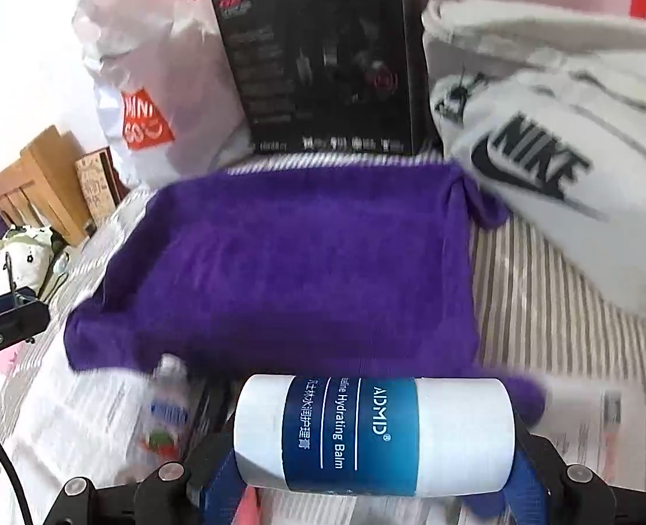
**Which is closest to the camera between point [331, 465] and point [158, 297]?**
point [331, 465]

**Is it more than 230mm from the camera to the purple cloth at [298, 267]?**
yep

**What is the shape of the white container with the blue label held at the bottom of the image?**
Cylindrical

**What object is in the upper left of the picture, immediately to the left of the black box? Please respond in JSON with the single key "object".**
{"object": "white plastic bag"}

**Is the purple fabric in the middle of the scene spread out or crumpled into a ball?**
The purple fabric is spread out mostly flat.

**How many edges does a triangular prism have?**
Nine edges

**Estimate the camera's range to point [485, 508].**
123mm

